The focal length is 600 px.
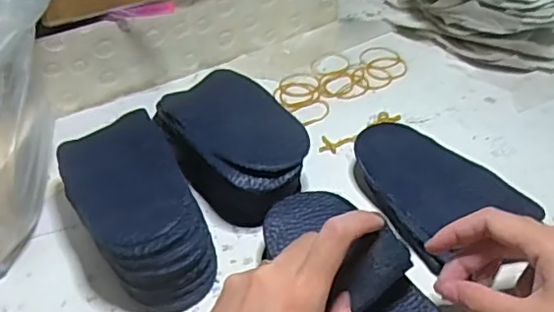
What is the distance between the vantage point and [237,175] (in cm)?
43.7

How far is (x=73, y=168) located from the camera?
454 mm

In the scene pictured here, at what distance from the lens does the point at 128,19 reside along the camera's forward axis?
21.56 inches

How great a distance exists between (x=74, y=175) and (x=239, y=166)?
0.125 meters

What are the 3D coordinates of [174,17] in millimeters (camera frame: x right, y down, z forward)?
(-97, -132, 573)

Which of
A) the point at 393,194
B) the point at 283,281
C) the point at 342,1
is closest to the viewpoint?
the point at 283,281

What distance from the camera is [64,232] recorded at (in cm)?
47.8

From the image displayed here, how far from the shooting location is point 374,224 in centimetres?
32.4

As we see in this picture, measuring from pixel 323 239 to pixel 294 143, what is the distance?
0.158 metres

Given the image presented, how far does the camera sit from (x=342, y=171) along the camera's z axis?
0.501 metres

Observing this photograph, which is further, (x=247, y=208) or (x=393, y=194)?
(x=247, y=208)

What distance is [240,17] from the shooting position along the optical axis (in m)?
0.616

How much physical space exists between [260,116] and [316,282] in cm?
20.3

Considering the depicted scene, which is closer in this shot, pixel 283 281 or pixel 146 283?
pixel 283 281

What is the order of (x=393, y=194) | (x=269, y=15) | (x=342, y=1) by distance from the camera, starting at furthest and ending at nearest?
(x=342, y=1) → (x=269, y=15) → (x=393, y=194)

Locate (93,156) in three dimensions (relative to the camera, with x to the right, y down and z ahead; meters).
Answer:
(-0.138, 0.001, 0.456)

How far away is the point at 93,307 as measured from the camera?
1.397 feet

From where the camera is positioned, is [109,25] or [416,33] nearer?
[109,25]

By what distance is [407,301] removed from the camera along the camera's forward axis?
38.1 cm

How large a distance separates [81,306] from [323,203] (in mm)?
187

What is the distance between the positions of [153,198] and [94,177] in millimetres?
57

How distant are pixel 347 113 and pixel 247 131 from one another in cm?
13.1

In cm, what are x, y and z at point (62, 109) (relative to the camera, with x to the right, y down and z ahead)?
(-20.4, -4.4, 57.8)
